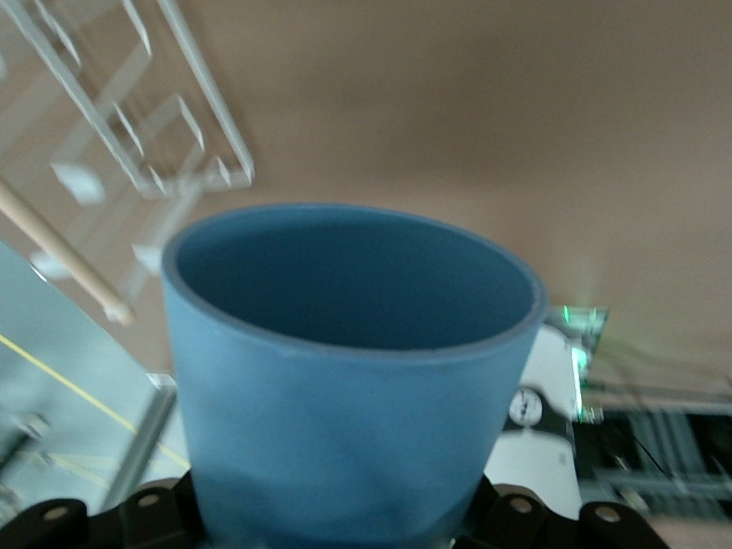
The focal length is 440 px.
<question>Do you think the spot at pixel (510, 421) or the cup near (343, 378) is closer to the camera? Return JSON.</question>
<answer>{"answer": "cup near (343, 378)"}</answer>
<question>I want to know how far the spot at pixel (413, 478) is from the cup near (343, 378). Use inches. Return JSON.</question>
<answer>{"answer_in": 1.2}</answer>
<question>How far is the spot at pixel (348, 284) from me, looking through this camera? Use inches. Return JSON.</question>
<answer>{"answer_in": 5.5}</answer>
<question>What is the depth value of the spot at pixel (413, 478)? Use inches. Return JSON.</question>
<answer>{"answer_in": 3.2}</answer>
<question>whats closer to the camera the spot at pixel (438, 172) or the spot at pixel (498, 421)
Return JSON.</question>
<answer>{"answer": "spot at pixel (498, 421)"}</answer>
<question>what is distance of the spot at pixel (626, 339) to the camera
Use inches. Return JSON.</question>
<answer>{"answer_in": 22.5}</answer>
